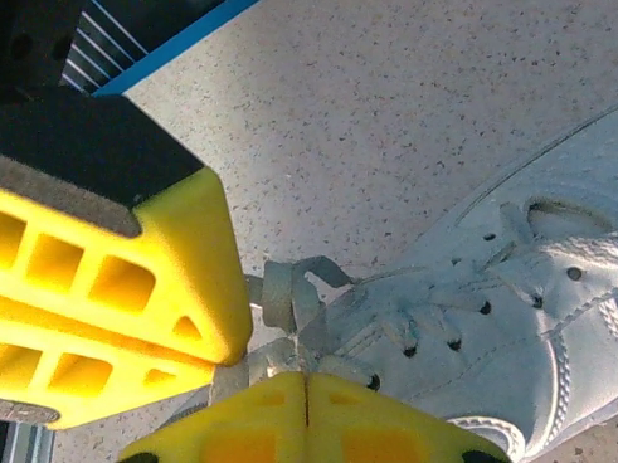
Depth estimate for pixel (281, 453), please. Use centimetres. Approx. 6.5 cm
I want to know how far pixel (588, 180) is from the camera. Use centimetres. Approx. 15.2 cm
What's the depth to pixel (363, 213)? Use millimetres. Approx. 271 mm
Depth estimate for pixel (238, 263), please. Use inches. Approx. 4.2 in
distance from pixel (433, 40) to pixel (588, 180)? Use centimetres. Approx. 18.8 cm
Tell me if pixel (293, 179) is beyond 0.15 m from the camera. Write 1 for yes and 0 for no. 1
